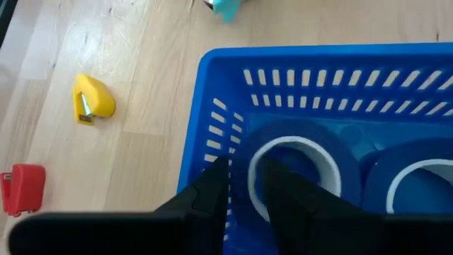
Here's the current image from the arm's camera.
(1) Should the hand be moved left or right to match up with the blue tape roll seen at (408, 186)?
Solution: right
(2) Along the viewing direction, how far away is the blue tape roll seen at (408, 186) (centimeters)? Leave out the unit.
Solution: 11.7
